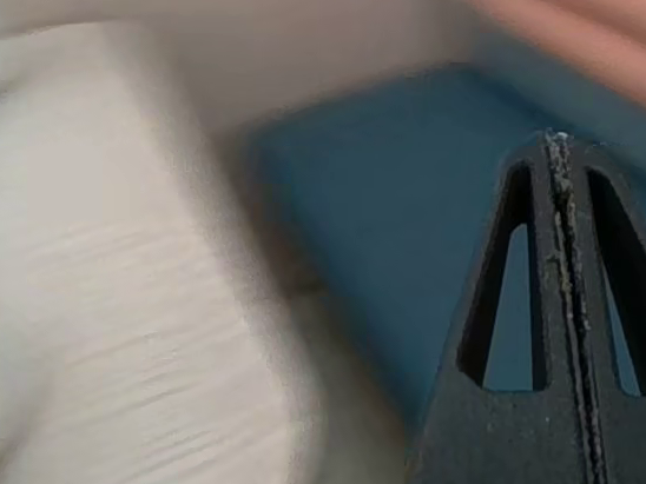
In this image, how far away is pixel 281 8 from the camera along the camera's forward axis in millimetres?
1371

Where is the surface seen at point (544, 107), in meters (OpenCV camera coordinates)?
(0.371, -0.226, 1.230)

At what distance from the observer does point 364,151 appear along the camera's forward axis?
4.255 ft

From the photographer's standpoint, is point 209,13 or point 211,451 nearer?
point 211,451

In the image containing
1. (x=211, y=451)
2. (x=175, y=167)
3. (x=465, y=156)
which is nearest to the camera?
(x=211, y=451)

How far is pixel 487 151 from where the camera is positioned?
1198 mm

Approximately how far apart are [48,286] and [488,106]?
79.5 cm

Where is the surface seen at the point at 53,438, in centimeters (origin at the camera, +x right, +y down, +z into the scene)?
(-19.4, 14.5, 62.7)

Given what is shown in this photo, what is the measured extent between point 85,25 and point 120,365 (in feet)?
2.692

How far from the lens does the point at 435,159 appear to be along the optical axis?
1.220 meters

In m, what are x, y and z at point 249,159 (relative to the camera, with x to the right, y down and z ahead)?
(-0.125, -0.150, 1.420)

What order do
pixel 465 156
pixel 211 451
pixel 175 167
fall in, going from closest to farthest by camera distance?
pixel 211 451 → pixel 175 167 → pixel 465 156

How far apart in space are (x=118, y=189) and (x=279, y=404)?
404 mm

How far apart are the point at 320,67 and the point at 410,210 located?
0.444 meters

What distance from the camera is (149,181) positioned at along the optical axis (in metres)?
0.897

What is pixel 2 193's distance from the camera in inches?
36.64

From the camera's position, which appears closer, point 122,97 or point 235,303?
point 235,303

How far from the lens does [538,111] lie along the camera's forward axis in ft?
4.064

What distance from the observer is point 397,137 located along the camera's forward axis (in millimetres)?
1302

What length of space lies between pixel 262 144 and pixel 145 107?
15.96 inches

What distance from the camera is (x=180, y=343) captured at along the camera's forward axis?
67.4 cm

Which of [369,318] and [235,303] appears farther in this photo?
[369,318]

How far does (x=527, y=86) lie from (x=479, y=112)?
0.095 m
